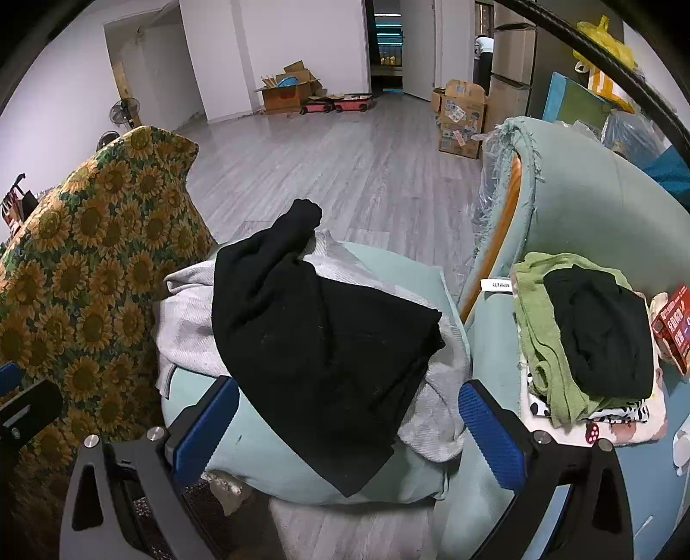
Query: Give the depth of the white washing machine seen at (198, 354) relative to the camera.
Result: I'd need a view that shows the white washing machine, and this one doesn't.
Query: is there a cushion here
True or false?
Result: True.
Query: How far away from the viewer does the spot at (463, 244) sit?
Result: About 95.4 centimetres from the camera.
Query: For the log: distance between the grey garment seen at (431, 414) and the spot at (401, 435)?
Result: My estimate is 4.6 centimetres.
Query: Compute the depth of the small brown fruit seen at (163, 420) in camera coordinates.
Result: I can't find the small brown fruit in this picture.
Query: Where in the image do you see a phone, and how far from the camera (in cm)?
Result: The camera can't see the phone from here.
